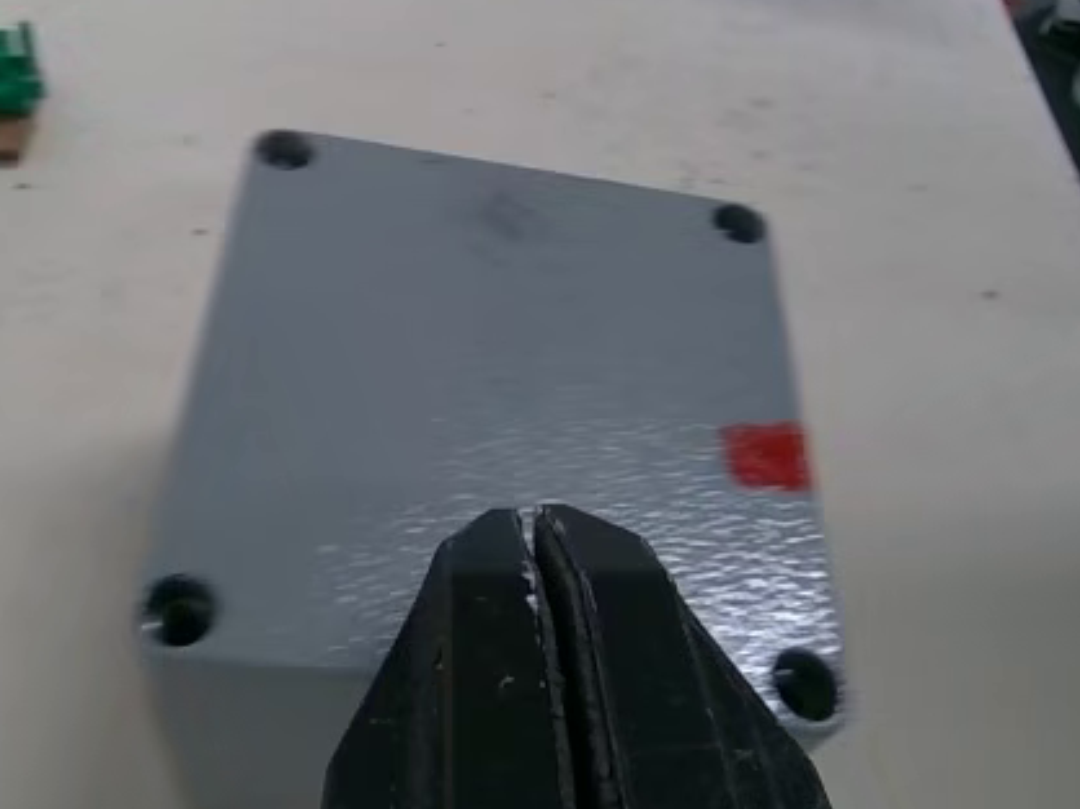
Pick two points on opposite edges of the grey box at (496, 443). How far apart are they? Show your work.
True size ≈ 7.3 cm
Opposite edges: (161, 498), (794, 395)
Size in pixels = √((794 - 161)² + (498 - 395)²) = 641 px
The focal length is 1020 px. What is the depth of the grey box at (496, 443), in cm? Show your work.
Depth = focal length · true size / size in pixels = 1020 · 7.3 / 641 = 11.6 cm
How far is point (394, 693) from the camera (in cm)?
7.1
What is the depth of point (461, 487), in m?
0.11
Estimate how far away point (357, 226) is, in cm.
12.4
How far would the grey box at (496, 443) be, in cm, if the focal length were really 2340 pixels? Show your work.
Depth = focal length · true size / size in pixels = 2340 · 7.3 / 641 = 26.6 cm
